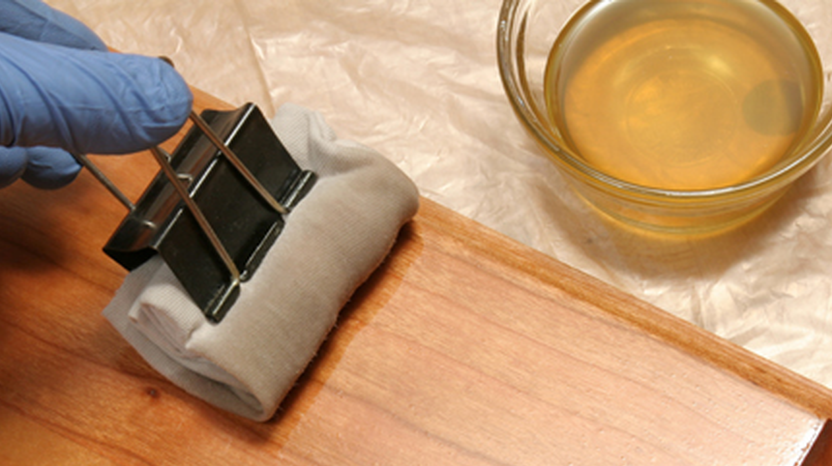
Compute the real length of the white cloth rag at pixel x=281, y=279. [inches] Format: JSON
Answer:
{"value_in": 3.1}
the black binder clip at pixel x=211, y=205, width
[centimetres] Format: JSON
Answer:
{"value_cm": 5.0}
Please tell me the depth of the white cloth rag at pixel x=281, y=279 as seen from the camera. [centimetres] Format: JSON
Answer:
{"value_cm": 35.3}
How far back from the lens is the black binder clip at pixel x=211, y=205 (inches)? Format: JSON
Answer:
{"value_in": 13.8}
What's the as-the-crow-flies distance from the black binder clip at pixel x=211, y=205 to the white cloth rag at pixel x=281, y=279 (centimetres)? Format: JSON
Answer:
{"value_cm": 2.5}
